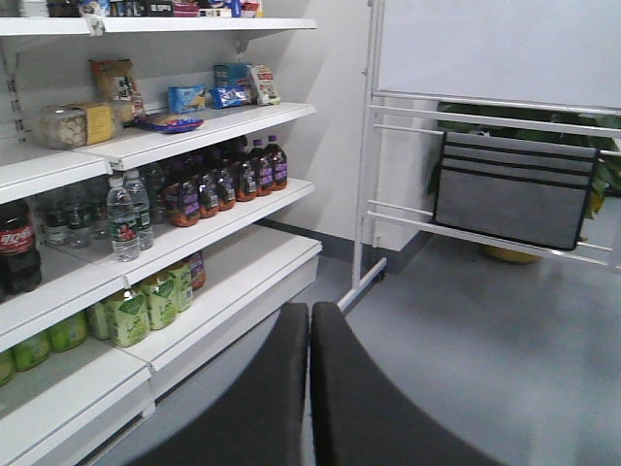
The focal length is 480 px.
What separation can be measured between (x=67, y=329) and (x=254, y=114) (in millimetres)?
849

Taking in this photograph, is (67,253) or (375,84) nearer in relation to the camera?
(67,253)

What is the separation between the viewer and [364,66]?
180.9cm

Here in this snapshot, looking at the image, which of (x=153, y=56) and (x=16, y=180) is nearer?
(x=16, y=180)

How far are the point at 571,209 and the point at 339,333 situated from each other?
1.338 metres

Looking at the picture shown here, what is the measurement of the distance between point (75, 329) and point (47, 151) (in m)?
0.471

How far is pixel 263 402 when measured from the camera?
6.7 cm

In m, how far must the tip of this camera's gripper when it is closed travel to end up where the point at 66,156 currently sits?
1.141

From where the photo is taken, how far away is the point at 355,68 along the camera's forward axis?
6.006 feet

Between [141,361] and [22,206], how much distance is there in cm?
48.3

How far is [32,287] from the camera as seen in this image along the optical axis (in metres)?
1.119

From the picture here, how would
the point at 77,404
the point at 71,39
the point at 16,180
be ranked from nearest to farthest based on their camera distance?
the point at 16,180 < the point at 77,404 < the point at 71,39

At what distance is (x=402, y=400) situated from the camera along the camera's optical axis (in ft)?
0.252

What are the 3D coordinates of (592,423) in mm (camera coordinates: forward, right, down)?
(1239, 734, 525)

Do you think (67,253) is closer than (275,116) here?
Yes

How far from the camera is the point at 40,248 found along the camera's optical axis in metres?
1.326

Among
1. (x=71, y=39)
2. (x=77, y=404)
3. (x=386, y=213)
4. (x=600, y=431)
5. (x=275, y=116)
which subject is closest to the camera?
(x=77, y=404)

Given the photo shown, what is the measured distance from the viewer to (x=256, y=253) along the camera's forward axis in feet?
5.750

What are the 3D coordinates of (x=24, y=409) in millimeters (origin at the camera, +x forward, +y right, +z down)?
(1104, -644, 432)

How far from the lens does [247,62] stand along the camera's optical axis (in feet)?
6.513

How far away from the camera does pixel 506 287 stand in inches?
71.57

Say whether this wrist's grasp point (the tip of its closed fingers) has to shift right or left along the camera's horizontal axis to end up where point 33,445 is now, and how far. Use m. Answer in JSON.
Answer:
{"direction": "left", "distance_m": 0.572}

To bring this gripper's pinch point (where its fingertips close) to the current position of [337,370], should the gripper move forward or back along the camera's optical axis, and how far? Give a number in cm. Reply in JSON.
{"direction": "back", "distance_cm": 4.7}

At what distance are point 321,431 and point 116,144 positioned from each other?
4.140 feet

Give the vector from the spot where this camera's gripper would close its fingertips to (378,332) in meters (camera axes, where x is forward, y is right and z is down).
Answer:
(1.426, 0.230, 0.333)

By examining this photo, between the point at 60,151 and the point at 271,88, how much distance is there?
839mm

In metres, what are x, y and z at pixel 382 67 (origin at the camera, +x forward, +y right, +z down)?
(1.438, 0.226, -0.457)
